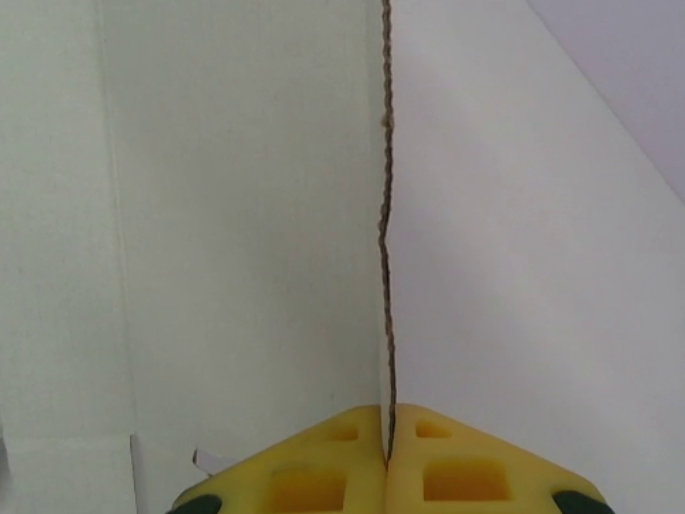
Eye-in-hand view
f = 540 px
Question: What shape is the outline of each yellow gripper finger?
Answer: Each finger is roughly triangular, with cut-out openings in it.

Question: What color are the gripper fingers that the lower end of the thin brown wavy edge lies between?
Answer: Yellow

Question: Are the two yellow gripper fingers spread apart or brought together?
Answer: brought together

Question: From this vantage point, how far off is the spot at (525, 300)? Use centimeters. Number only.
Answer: 33.2

